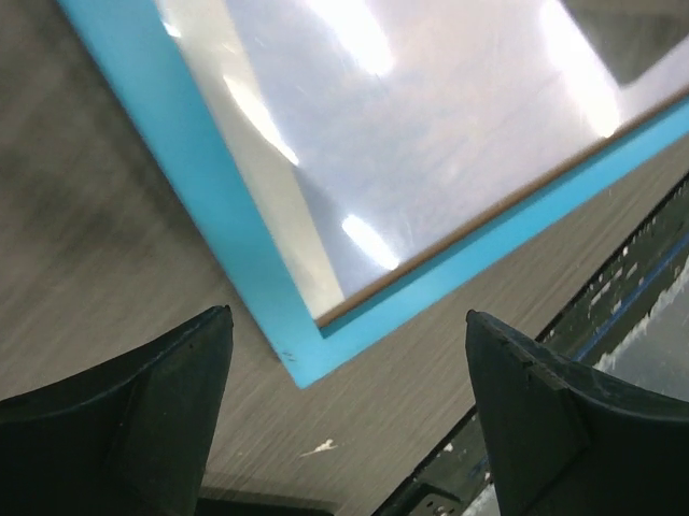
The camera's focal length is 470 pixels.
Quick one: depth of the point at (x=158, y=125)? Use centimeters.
13.6 centimeters
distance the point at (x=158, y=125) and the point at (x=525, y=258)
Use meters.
0.223 meters
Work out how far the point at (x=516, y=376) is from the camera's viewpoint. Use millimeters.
101 millimeters
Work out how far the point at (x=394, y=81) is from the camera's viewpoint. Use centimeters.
17.2 centimeters
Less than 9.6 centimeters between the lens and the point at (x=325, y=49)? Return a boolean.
False
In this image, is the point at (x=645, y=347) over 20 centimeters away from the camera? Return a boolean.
True
